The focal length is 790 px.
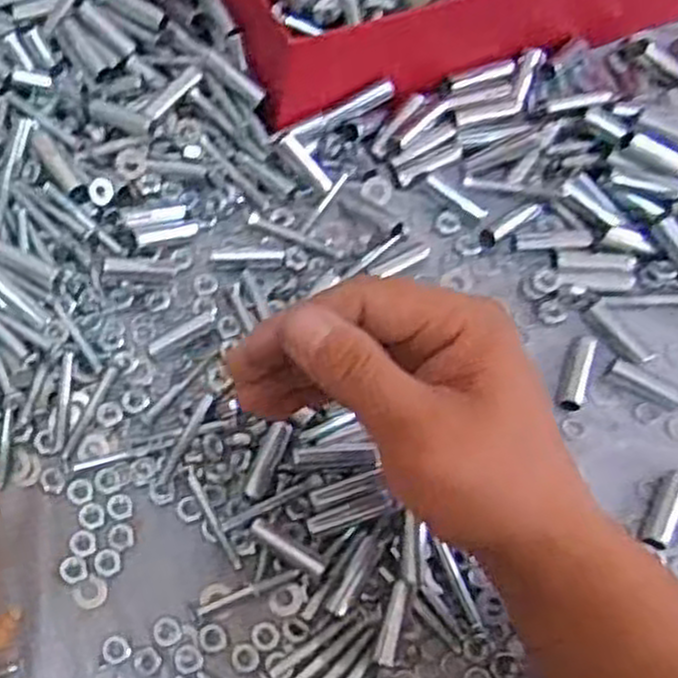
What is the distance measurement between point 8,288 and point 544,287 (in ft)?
0.914

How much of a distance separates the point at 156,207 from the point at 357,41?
0.436 feet

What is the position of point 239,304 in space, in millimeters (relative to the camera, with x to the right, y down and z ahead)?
(-55, -16, 425)

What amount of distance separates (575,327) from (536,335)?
0.78 inches

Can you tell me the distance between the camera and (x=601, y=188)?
49.6cm

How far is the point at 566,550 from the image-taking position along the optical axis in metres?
0.297

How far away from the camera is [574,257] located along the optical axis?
477mm

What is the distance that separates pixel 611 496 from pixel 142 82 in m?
0.332

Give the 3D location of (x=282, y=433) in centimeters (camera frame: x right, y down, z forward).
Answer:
(-2.9, 4.7, 38.5)

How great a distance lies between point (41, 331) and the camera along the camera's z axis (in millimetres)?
380

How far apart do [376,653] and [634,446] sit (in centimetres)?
17.3

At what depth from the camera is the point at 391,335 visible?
0.984 feet

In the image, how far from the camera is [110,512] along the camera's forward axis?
363 millimetres

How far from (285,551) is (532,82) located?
311 mm

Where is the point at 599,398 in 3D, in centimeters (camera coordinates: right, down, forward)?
(12.6, 3.5, 44.4)

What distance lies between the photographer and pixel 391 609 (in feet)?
1.175

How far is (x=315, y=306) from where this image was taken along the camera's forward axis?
0.288 metres

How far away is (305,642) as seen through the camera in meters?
0.353
